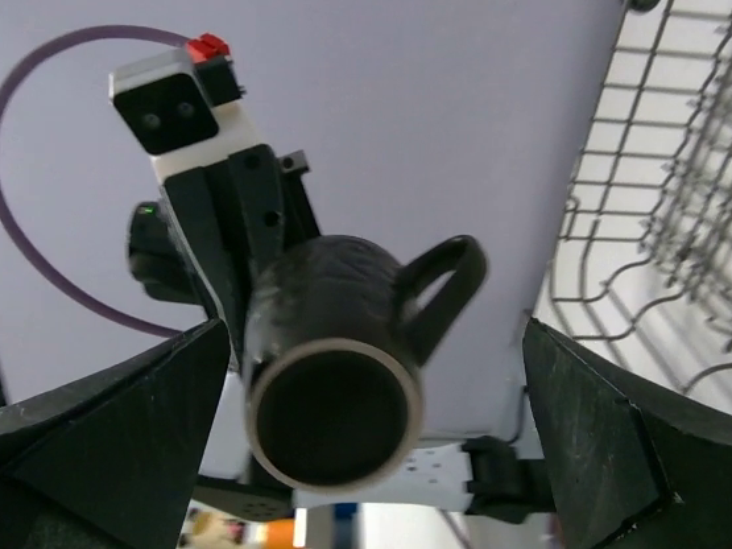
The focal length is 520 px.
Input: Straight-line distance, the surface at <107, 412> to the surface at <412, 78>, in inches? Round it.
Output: 25 inches
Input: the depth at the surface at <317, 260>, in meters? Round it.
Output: 0.19 meters
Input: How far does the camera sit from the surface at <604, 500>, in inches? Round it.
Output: 4 inches
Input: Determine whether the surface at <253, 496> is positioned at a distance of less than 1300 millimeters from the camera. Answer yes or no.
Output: yes
